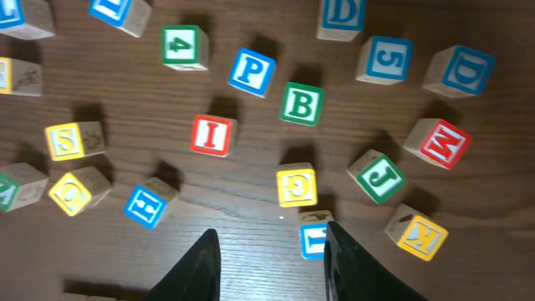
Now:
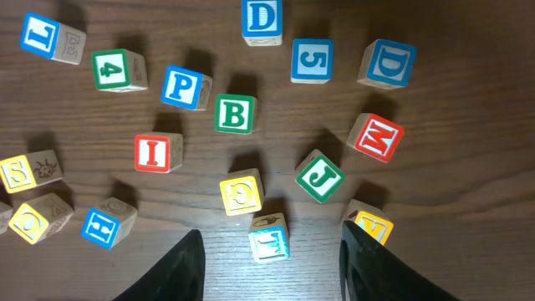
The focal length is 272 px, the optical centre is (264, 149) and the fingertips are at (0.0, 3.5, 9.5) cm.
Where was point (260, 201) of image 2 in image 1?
[316, 195]
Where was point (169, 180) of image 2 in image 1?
[216, 165]
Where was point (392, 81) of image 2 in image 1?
[466, 89]
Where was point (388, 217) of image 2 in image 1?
[441, 225]
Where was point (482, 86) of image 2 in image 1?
out of view
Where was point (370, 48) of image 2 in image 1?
[445, 53]
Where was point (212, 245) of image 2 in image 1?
[252, 236]
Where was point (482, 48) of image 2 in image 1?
out of view
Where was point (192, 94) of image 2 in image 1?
[262, 79]
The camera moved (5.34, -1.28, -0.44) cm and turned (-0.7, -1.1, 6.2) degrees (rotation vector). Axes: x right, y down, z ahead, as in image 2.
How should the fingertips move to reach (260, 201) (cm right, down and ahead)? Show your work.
Match in image 1: (316, 195)
Lens distortion: small
Corrected for the turn = (316, 195) rotated by (0.7, 1.1, -6.2) degrees = (326, 186)
Parallax in x = 326 - 260 = 66 px
Pixels from centre = 326 - 264 = 62 px
Depth = (focal length * move right - pixels from centre * move ahead) / parallax = (272 * 5.34 - 62 * (-0.44)) / 66 = (1452.48 - (-27.28)) / 66 = 1479.76 / 66 = 22.4 cm
Right of the camera = (x - centre x) * depth / focal length = (260 - 264) * 22.4 / 272 = -0.3 cm
Down from the camera = (y - centre y) * depth / focal length = (201 - 149) * 22.4 / 272 = 4.3 cm
From the fingertips = (right, down, depth) - fingertips = (-0.3, 4.3, 22.4) - (0.0, 3.5, 9.5) = (-0.3, 0.8, 12.9) cm
Between the fingers? no
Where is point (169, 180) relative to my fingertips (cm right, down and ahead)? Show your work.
Match in image 1: (216, 165)
Lens distortion: small
Corrected for the turn = (216, 165) rotated by (0.7, 1.1, -6.2) degrees = (223, 166)
Parallax in x = 223 - 169 = 54 px
Pixels from centre = 223 - 264 = -41 px
Depth = (focal length * move right - pixels from centre * move ahead) / parallax = (272 * 5.34 - (-41) * (-0.44)) / 54 = (1452.48 - 18.04) / 54 = 1434.44 / 54 = 26.6 cm
Right of the camera = (x - centre x) * depth / focal length = (169 - 264) * 26.6 / 272 = -9.3 cm
Down from the camera = (y - centre y) * depth / focal length = (180 - 149) * 26.6 / 272 = 3.0 cm
From the fingertips = (right, down, depth) - fingertips = (-9.3, 3.0, 26.6) - (0.0, 3.5, 9.5) = (-9.3, -0.5, 17.1) cm
Between the fingers? no
